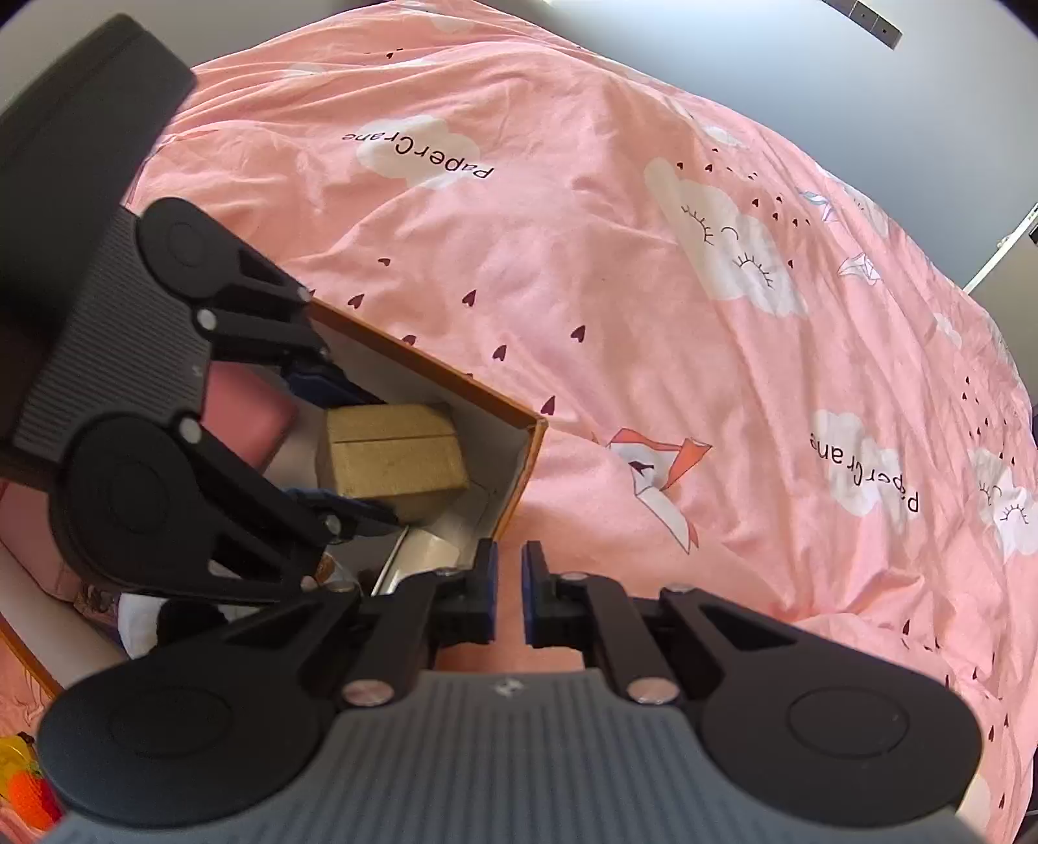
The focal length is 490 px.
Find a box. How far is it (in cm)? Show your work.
Location: (394, 455)
Edge pixels: (390, 405), (392, 510)
Apparent span = √((392 - 390)² + (510 - 405)²) = 105 px
Actual span ≈ 4.5 cm
Distance = focal length × actual span / apparent span = 490 × 4.5 / 105 = 21.0 cm
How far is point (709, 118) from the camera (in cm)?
73.4
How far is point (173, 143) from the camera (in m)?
0.321
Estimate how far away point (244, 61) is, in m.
0.481
